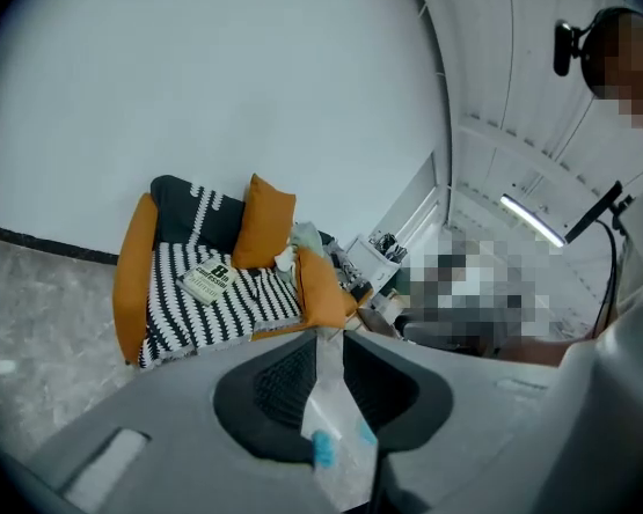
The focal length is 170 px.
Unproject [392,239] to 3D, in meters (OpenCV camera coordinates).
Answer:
(0.909, -0.228, 2.128)

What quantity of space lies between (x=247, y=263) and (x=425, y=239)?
3.799 meters

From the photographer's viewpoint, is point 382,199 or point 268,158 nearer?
point 268,158

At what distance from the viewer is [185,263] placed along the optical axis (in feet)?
2.380

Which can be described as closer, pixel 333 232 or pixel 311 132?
pixel 311 132

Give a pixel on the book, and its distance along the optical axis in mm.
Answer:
(210, 280), 699 mm

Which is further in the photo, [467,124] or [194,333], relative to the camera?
[467,124]

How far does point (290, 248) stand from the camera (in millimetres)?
1208

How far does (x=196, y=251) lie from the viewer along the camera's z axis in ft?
2.773

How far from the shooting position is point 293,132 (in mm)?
879

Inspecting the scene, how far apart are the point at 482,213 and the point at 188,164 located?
3.960 m

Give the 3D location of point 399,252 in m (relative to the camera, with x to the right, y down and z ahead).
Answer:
(1.003, -0.047, 2.128)

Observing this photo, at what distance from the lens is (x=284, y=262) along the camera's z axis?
3.676 feet

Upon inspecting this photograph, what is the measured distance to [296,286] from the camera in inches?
43.11

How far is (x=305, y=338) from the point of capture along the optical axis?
98mm

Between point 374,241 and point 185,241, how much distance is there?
1.945 metres

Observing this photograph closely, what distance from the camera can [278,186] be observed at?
42.37 inches

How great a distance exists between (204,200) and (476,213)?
13.007 feet
